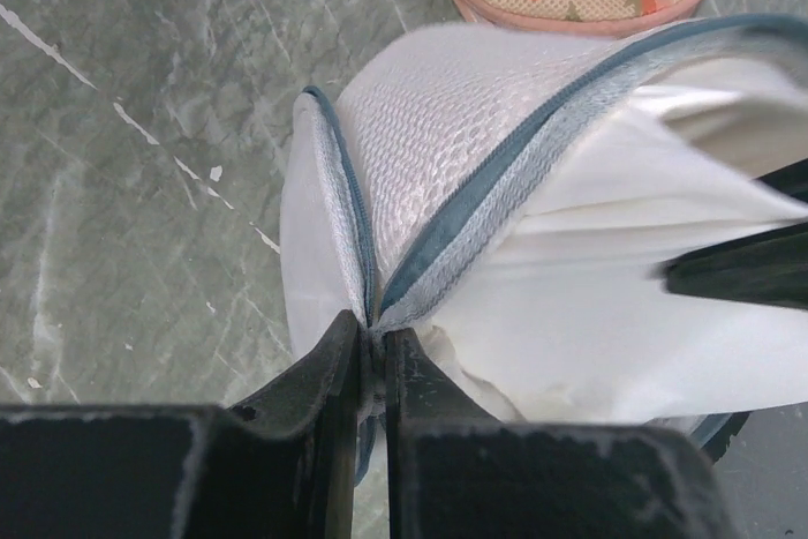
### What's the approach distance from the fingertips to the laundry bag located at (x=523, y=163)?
0.009 m

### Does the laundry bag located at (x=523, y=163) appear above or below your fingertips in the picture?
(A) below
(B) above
(B)

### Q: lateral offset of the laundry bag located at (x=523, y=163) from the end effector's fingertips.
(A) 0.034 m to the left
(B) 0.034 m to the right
(B)

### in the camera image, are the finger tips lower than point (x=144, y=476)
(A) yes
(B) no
(B)

